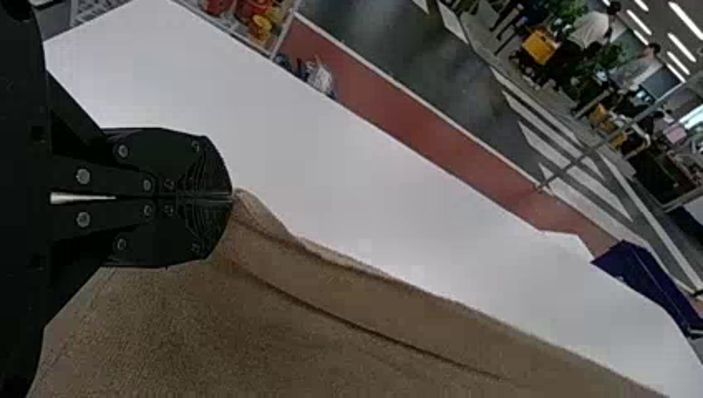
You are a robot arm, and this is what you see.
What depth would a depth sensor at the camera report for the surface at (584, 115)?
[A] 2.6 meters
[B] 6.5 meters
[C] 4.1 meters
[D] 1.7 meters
[B]
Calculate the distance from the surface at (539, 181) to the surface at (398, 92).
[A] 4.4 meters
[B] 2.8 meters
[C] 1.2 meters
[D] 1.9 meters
[D]
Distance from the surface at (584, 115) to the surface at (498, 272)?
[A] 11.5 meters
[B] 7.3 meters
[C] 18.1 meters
[B]
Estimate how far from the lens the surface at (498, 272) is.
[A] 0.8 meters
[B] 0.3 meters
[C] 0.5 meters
[C]
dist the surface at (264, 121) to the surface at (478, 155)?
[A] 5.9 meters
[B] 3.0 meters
[B]
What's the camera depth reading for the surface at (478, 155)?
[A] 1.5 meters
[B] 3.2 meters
[B]
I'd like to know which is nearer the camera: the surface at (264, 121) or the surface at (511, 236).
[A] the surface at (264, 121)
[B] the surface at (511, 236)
[A]
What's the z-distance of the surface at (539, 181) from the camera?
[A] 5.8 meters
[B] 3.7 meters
[B]
